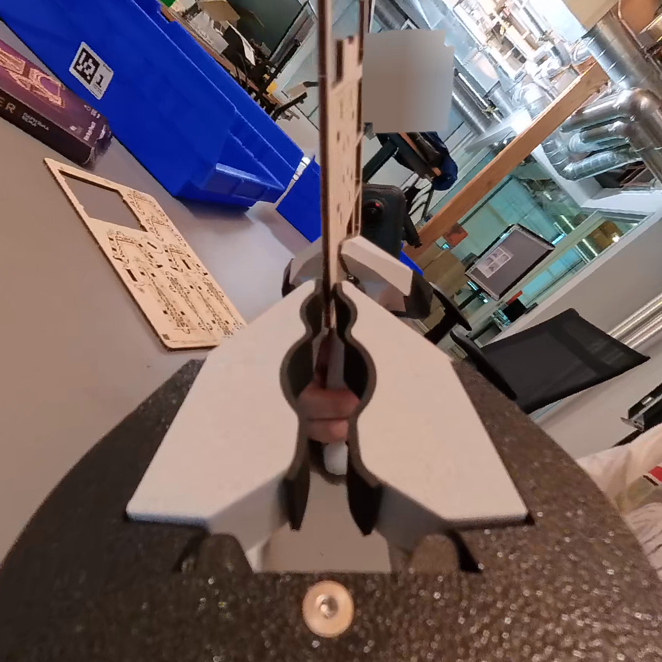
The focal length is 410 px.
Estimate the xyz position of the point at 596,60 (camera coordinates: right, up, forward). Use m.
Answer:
(2.049, 2.091, 3.143)

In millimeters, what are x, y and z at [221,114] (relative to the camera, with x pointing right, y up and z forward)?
(-94, 186, 351)

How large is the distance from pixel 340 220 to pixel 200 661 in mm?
126

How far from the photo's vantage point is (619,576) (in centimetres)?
5.7

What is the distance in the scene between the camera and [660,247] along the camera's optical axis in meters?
3.670

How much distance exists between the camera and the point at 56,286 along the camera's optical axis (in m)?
0.203

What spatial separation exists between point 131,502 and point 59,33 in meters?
0.479

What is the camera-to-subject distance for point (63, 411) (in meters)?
0.161

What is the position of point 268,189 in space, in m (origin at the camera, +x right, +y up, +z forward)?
(-0.077, 0.176, 0.506)

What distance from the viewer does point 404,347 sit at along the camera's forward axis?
0.101 meters

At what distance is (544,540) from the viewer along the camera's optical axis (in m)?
0.062

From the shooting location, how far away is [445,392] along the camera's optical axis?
0.288 feet

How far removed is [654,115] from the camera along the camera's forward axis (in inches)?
112.80

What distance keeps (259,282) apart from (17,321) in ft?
0.790

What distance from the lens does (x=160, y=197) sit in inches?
14.58

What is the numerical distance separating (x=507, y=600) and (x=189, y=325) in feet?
0.782
